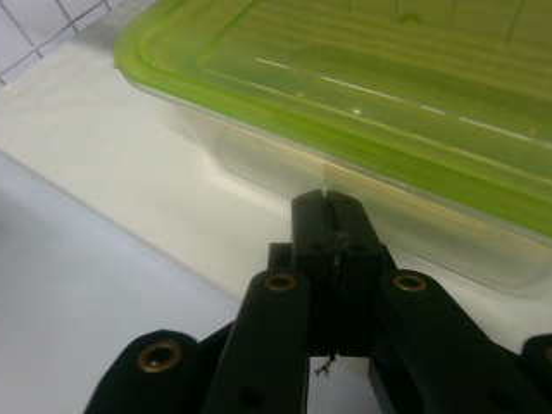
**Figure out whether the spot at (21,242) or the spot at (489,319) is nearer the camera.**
spot at (489,319)

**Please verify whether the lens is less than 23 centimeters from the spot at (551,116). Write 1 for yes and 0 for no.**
1

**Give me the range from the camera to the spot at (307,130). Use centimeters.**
8.0

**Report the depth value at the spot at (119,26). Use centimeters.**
21.5

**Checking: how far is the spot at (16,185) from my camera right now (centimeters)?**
17.7

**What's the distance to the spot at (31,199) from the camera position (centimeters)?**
17.0

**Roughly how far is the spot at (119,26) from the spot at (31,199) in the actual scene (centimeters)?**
11.1

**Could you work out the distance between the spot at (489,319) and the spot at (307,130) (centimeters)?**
6.2

